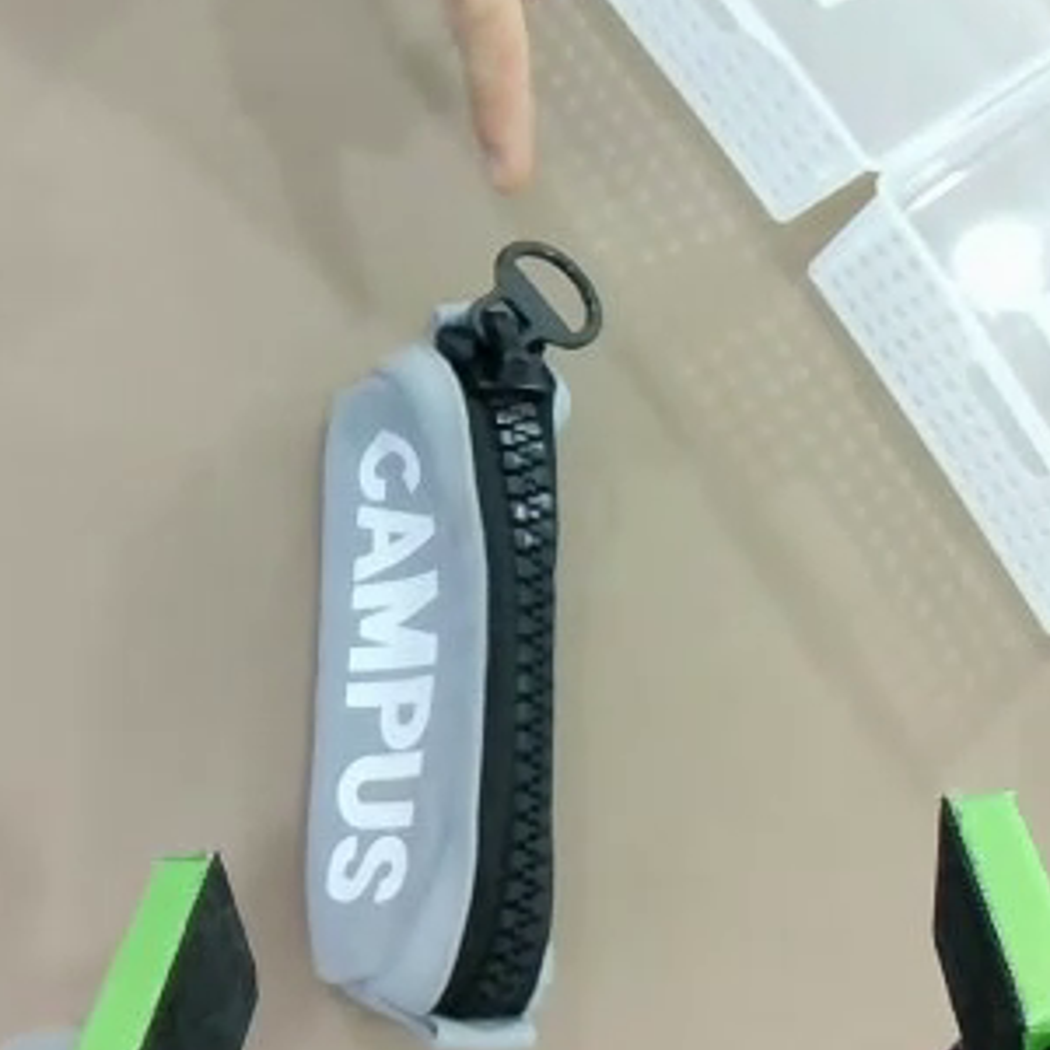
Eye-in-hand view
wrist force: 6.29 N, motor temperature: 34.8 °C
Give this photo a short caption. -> Grey CAMPUS pouch with black zipper
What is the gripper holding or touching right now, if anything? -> Nothing
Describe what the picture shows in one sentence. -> A grey pouch with white lettering and a chunky black zipper lies on a beige surface, with a fingertip above it, white perforated plastic at the upper right and green-and-black gripper tips at the bottom corners.
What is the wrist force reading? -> 6.29 N
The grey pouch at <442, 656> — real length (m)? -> 0.213
